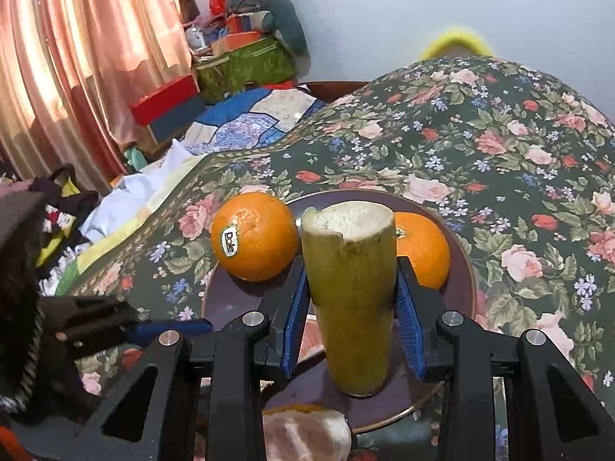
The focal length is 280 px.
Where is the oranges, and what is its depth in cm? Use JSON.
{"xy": [254, 237], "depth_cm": 18.1}
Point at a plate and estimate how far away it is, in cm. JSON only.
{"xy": [462, 297], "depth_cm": 16.2}
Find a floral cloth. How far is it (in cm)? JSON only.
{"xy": [517, 168], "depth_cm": 29.8}
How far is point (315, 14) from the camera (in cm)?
135.8
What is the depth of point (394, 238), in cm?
10.0
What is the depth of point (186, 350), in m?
0.063
